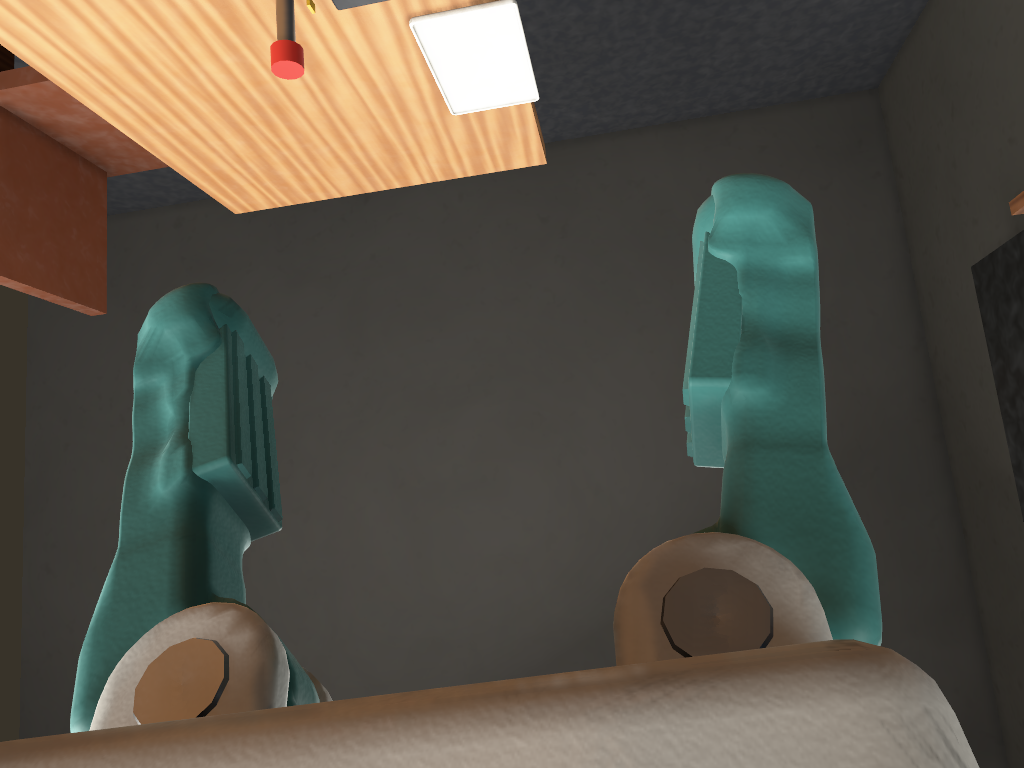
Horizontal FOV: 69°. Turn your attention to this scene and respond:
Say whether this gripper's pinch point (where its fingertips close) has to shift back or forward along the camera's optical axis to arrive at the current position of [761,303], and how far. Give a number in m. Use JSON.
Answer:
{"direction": "back", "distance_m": 0.029}

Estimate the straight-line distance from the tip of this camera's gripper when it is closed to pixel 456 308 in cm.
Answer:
314.5

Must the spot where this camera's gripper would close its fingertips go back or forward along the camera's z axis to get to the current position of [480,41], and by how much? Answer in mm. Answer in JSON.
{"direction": "forward", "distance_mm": 1171}

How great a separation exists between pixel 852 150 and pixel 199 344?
3432 millimetres

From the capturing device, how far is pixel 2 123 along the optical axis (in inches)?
75.04

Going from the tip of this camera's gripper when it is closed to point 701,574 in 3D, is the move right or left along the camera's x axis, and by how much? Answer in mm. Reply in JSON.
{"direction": "right", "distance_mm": 24}

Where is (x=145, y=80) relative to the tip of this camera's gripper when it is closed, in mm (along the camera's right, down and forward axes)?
(-642, -522, 1202)

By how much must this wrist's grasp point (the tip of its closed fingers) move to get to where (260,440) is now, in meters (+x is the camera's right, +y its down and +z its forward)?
(-0.029, 0.024, -0.015)

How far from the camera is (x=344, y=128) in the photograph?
154.3cm

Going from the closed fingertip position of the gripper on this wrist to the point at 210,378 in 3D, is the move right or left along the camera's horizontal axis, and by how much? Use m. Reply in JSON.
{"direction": "left", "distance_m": 0.036}

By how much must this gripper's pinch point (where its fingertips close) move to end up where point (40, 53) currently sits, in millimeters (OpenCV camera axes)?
(-768, -527, 1105)

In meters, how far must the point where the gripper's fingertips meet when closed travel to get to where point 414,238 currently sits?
3.29

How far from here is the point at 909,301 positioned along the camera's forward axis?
294.3 centimetres

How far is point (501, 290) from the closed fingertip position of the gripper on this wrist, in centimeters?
312.5

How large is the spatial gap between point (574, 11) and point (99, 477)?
2814 mm

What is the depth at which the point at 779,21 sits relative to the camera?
2.59 metres

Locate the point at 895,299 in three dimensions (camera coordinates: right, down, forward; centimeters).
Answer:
(151.6, -33.4, 295.3)

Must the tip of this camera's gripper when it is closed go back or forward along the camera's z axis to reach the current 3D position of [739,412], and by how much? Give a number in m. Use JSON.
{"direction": "back", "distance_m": 0.039}

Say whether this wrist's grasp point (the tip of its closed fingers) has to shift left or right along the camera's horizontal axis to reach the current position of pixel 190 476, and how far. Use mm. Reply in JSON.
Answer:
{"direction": "left", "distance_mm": 33}

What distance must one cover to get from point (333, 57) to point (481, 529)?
212.8cm
